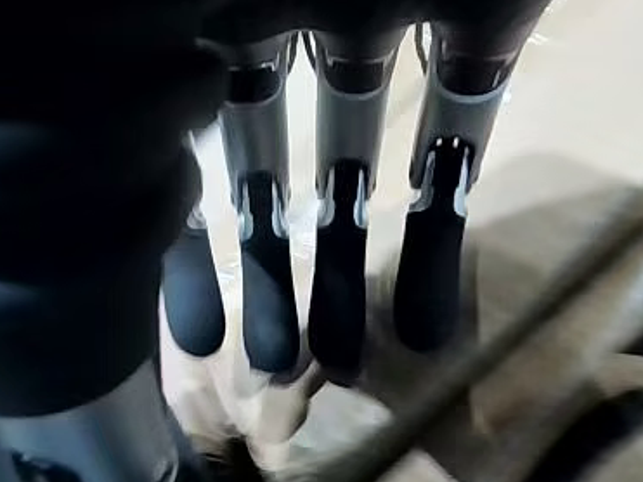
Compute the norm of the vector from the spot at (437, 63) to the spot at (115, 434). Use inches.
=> 3.1 in
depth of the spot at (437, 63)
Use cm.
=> 9.4 cm
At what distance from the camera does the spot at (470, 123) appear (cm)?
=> 10.7 cm
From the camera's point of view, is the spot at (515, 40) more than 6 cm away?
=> yes
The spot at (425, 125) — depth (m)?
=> 0.113 m
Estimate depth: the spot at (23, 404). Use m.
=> 0.060 m
